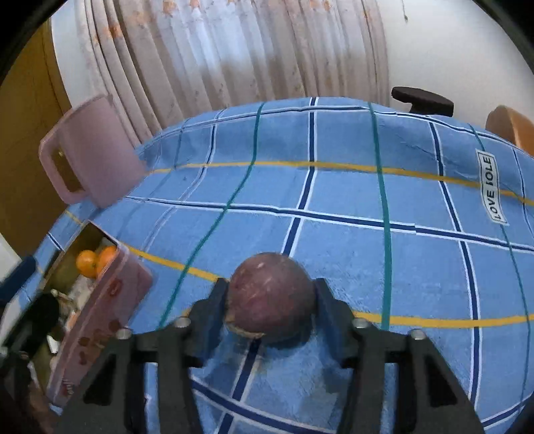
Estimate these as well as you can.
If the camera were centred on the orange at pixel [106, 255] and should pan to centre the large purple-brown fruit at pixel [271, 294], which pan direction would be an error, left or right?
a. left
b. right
a
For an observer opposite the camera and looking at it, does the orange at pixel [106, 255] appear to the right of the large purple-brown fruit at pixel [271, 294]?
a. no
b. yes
b
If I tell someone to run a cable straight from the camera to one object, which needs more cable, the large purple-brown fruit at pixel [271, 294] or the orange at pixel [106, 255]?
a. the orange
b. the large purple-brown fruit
a
